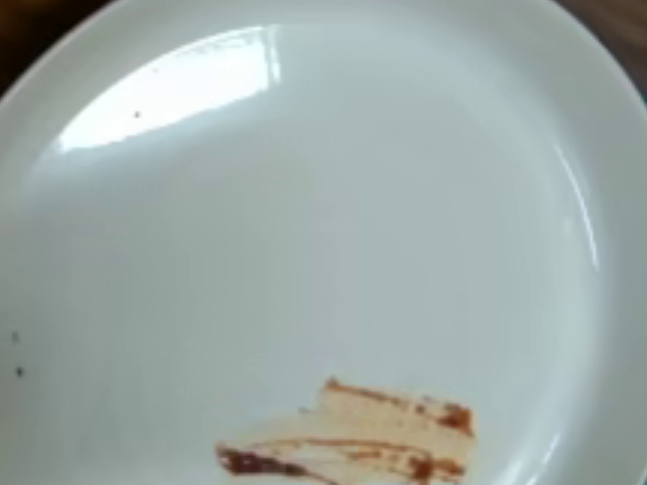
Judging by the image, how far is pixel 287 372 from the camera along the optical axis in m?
0.238

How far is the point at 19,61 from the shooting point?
223 mm

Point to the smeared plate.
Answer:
(293, 335)

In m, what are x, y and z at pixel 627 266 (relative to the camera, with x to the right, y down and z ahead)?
(0.070, 0.007, 0.258)

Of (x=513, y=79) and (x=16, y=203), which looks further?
(x=513, y=79)

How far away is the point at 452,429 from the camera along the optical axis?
0.844ft

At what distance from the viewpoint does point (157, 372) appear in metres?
0.225

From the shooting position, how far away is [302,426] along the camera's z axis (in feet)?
0.792

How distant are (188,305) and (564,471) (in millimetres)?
108

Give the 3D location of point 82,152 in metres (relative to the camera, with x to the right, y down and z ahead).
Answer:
(-0.051, -0.020, 0.206)

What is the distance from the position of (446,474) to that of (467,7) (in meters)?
0.113

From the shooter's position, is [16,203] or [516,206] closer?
[16,203]

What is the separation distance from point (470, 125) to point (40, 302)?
4.21 inches

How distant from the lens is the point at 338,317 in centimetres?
24.1

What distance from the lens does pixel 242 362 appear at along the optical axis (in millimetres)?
233

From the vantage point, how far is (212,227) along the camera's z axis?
0.225 meters

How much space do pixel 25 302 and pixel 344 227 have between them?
0.077 m
